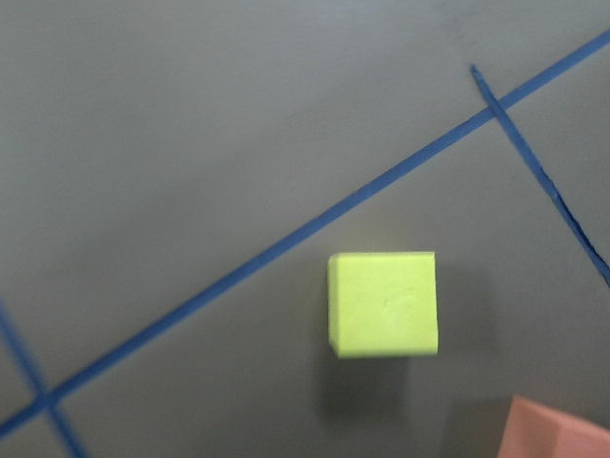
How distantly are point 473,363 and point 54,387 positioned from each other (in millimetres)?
309

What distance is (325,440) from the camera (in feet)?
1.08

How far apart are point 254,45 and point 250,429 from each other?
0.29 metres

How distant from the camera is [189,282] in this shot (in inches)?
13.18

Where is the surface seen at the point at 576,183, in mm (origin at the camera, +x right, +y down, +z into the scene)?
(216, -36, 357)

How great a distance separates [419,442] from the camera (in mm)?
332

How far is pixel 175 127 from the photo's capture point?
0.34 m

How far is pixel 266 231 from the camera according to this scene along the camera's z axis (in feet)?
1.12

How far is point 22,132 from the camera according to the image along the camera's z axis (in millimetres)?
339

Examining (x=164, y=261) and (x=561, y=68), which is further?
(x=561, y=68)

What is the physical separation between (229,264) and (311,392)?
11.2cm

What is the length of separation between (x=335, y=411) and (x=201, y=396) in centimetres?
9.8

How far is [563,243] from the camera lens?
1.155 feet

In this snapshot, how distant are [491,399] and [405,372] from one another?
0.07 m

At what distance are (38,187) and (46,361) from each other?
128mm

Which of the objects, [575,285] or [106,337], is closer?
[106,337]

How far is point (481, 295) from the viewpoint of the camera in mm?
345

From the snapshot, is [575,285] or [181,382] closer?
[181,382]

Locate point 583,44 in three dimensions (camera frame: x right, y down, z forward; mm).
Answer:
(229, -152, 369)

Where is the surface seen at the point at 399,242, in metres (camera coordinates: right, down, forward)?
(0.072, 0.010, 0.346)

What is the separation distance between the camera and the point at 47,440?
31.9 cm
